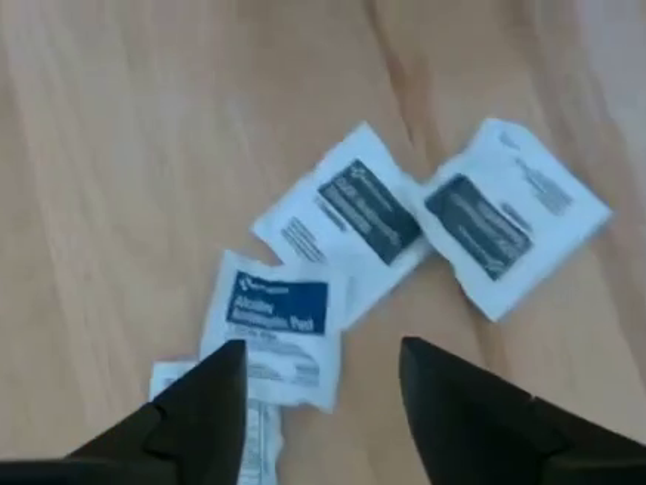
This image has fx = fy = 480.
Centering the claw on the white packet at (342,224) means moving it 1.2 cm to the right and 1.4 cm up.
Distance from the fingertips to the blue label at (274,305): 5.7 cm.
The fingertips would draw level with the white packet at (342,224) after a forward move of 6.5 cm.
